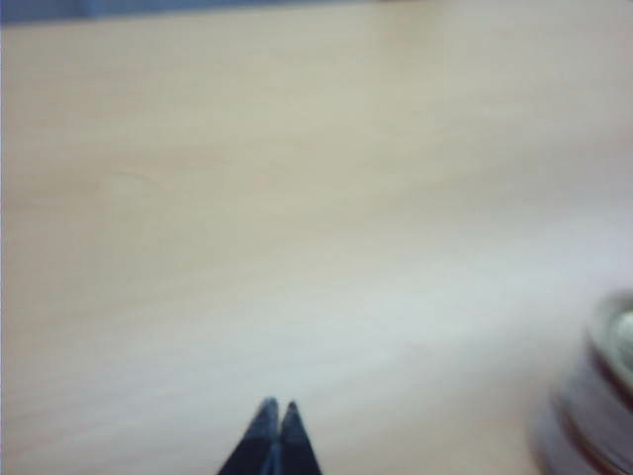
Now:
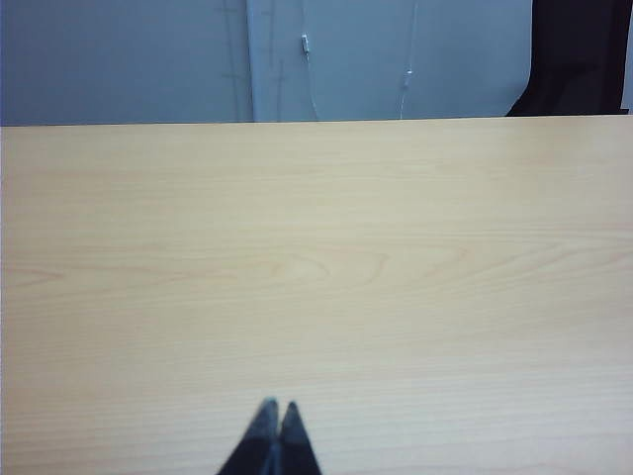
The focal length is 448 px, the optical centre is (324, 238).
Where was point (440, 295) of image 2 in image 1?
[286, 193]
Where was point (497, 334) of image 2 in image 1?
[342, 224]
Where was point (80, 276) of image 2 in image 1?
out of view
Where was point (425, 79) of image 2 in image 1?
out of view
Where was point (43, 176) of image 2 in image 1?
out of view
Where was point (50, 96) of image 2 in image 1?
out of view
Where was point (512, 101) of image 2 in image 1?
out of view
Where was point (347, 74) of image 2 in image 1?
out of view
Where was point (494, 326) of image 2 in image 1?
[339, 216]
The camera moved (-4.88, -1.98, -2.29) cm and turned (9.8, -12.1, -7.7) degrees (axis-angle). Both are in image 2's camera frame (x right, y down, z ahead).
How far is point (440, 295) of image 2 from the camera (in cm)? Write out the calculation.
In image 1: (286, 193)
Lens distortion: small
With the camera's turn undone = (286, 193) rotated by (-9.8, 12.1, 7.7) degrees = (382, 272)
Shift in x = 382 - 440 = -58 px
Pixels from centre = 382 - 324 = 58 px
Depth = (focal length * move right - pixels from centre * move ahead) / shift = (448 * (-4.88) - 58 * (-2.29)) / (-58) = (-2186.24 - (-132.82)) / (-58) = -2053.42 / (-58) = 35.4 cm
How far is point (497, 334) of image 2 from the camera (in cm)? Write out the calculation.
In image 1: (342, 224)
Lens distortion: small
With the camera's turn undone = (342, 224) rotated by (-9.8, 12.1, 7.7) degrees = (436, 311)
Shift in x = 436 - 497 = -61 px
Pixels from centre = 436 - 324 = 112 px
Depth = (focal length * move right - pixels from centre * move ahead) / shift = (448 * (-4.88) - 112 * (-2.29)) / (-61) = (-2186.24 - (-256.48)) / (-61) = -1929.76 / (-61) = 31.6 cm
